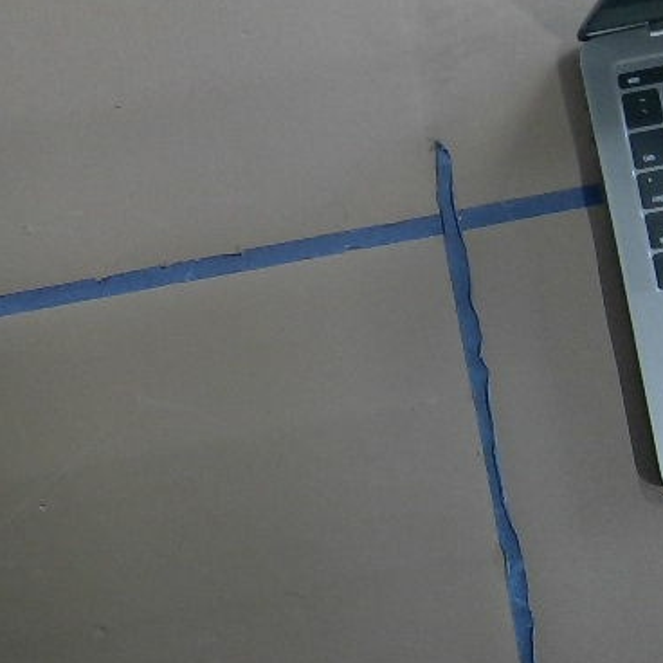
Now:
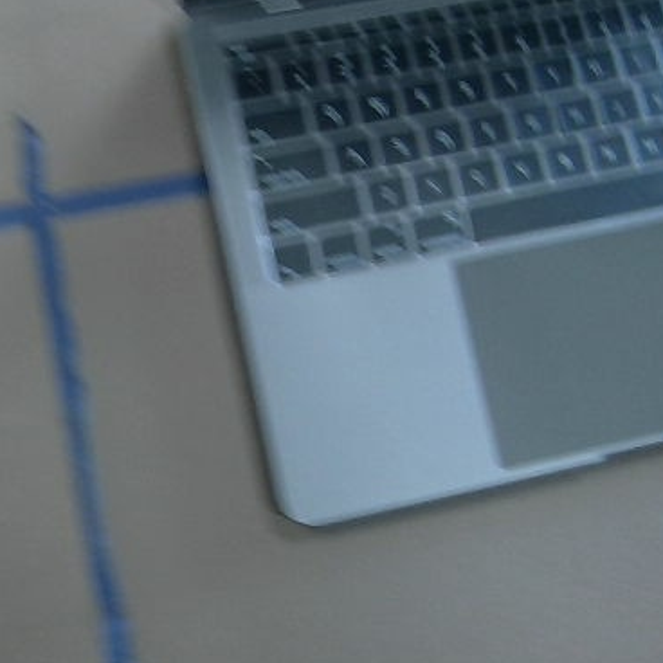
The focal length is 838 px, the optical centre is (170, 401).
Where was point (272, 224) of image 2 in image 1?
[661, 239]
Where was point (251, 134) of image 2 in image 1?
[643, 159]
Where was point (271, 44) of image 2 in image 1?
[662, 75]
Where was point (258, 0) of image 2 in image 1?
[652, 37]
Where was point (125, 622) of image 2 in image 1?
[524, 565]
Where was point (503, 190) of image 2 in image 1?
out of view
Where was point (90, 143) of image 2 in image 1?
[500, 165]
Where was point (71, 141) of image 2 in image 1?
[483, 163]
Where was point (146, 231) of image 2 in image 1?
[546, 242]
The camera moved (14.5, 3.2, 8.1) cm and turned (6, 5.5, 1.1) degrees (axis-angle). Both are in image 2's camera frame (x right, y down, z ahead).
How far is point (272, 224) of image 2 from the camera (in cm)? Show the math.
Same point in image 1: (661, 239)
Lens distortion: small
Without the rotation = (661, 239) rotated by (-6, -5.5, -1.1) degrees = (550, 326)
Parallax in x = 550 - 272 = 278 px
Pixels from centre = 550 - 170 = 380 px
Depth = (focal length * move right - pixels from centre * move ahead) / parallax = (838 * 14.5 - 380 * 8.1) / 278 = (12151 - 3078) / 278 = 9073 / 278 = 32.6 cm
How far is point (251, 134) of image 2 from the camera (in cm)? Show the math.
Same point in image 1: (643, 159)
Lens distortion: small
Without the rotation = (643, 159) rotated by (-6, -5.5, -1.1) degrees = (529, 253)
Parallax in x = 529 - 251 = 278 px
Pixels from centre = 529 - 170 = 359 px
Depth = (focal length * move right - pixels from centre * move ahead) / parallax = (838 * 14.5 - 359 * 8.1) / 278 = (12151 - 2907.9) / 278 = 9243.1 / 278 = 33.2 cm
